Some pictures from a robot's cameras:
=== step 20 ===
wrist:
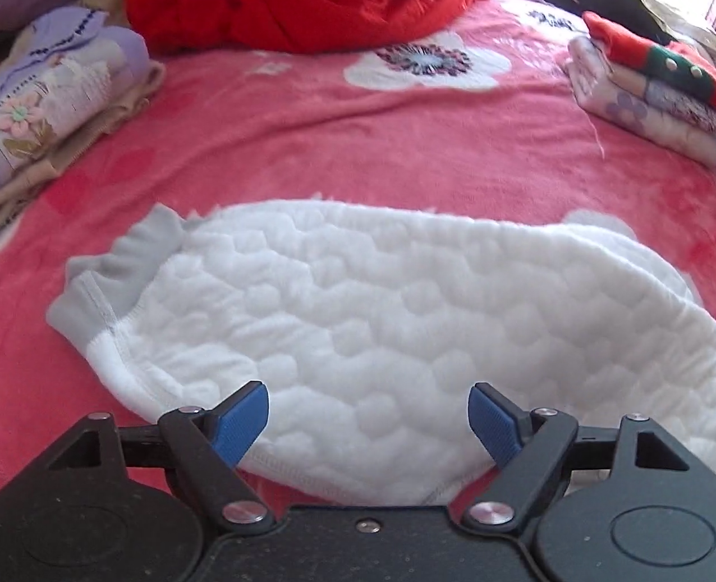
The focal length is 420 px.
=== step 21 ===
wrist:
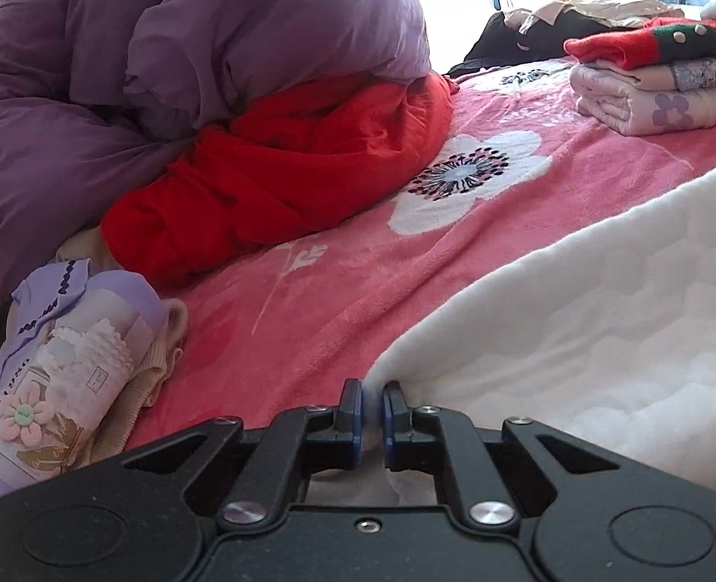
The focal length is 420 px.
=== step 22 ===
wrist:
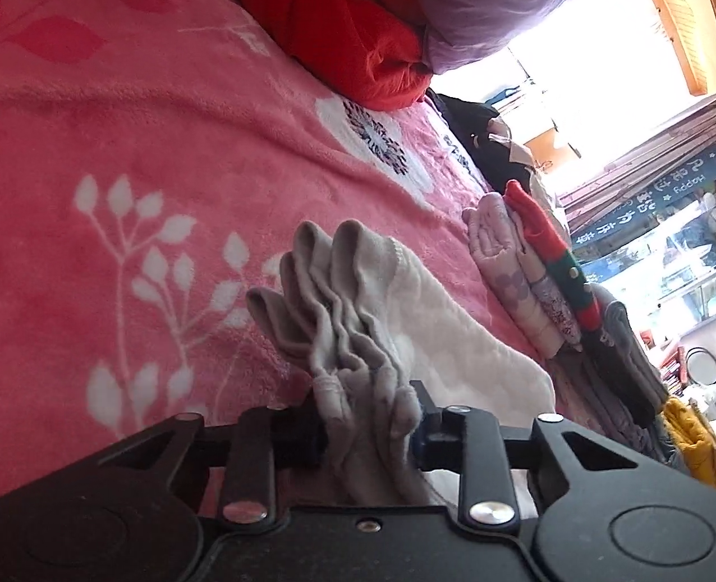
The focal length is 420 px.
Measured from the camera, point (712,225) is 1.643 metres away.
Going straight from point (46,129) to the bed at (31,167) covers 0.023 metres.
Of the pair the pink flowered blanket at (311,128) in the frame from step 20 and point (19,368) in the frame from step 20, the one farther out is the pink flowered blanket at (311,128) in the frame from step 20.
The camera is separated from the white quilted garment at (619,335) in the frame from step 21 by 0.150 metres.
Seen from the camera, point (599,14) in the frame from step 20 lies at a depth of 0.701 metres.
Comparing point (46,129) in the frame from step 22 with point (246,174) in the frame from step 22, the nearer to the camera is point (46,129) in the frame from step 22.
